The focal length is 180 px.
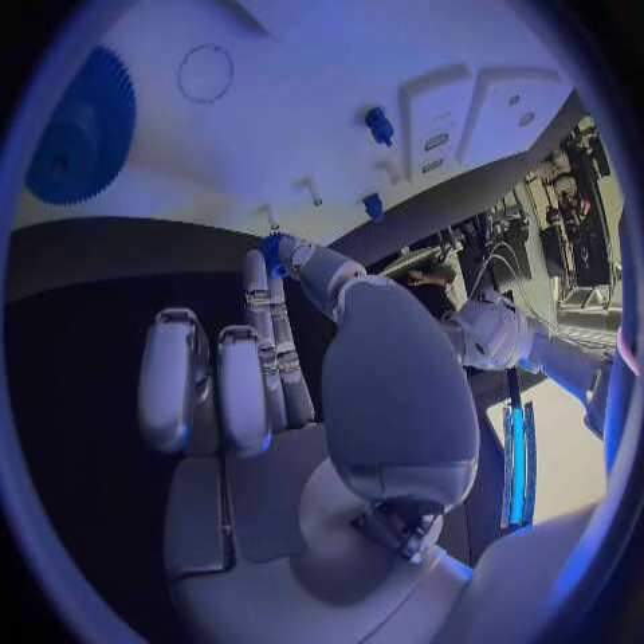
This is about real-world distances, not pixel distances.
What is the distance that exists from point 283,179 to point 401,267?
5.153ft

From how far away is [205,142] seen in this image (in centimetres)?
6.9

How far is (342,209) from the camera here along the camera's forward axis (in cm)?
20.2

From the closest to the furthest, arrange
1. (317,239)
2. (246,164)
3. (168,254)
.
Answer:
(246,164) < (168,254) < (317,239)

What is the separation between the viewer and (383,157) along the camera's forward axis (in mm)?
131

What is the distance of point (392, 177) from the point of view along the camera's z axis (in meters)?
0.16

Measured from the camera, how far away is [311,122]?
85mm

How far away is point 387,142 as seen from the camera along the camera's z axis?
9.1 centimetres

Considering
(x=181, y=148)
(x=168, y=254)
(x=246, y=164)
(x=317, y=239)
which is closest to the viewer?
(x=181, y=148)

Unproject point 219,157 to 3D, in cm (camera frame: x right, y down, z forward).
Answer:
(-5.8, -7.9, 8.2)

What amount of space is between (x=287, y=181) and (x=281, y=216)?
0.04 metres

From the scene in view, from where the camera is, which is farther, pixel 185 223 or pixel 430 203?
pixel 430 203

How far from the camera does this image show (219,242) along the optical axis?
0.17m

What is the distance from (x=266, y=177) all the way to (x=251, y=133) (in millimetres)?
38

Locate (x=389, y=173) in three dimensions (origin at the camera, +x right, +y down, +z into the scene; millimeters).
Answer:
(76, -124, 156)

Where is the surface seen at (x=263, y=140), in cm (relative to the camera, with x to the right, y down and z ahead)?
(-3.2, -8.8, 8.6)

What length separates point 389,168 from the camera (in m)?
0.15

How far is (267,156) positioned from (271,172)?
0.01 metres

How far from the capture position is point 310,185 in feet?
0.47

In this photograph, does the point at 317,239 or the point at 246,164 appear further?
the point at 317,239

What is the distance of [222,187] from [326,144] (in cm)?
7.8

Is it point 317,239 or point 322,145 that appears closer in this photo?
point 322,145

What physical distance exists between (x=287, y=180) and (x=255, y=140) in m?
0.05
